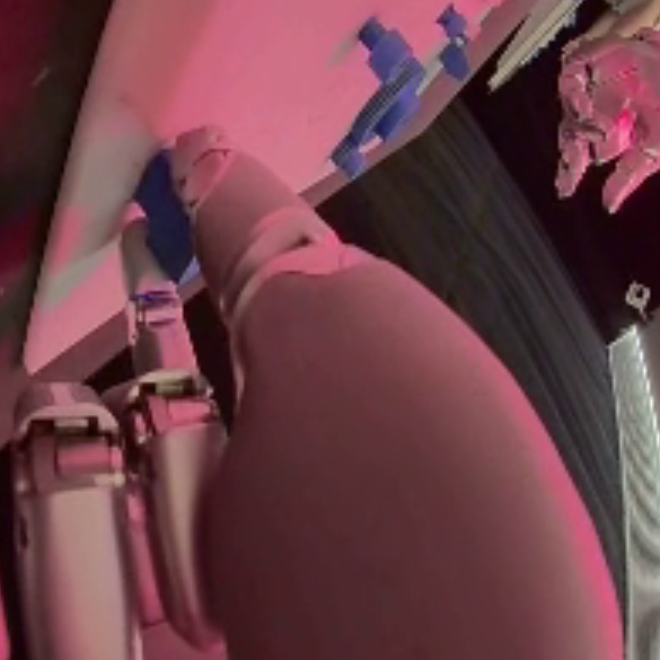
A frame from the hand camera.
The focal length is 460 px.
Can you see whether pixel [506, 126] or pixel [1, 154] is farther from the camera?

pixel [506, 126]

In terms of distance from the camera, does pixel [106, 38] exceed pixel [604, 55]?

no

Work out whether pixel [116, 211] or pixel [621, 350] is the more distant one.

pixel [621, 350]

What's the range from the camera to pixel [654, 275] (mm)? No need to be exact.

2560 mm

Distance between pixel [106, 38] and pixel [654, 275] please
Report lengths in mm. No need to be exact.

3289 mm

Measure how far pixel [506, 126] and pixel [116, 211] are from each other. Report lengths in mm. No need to be exact.

2969 mm

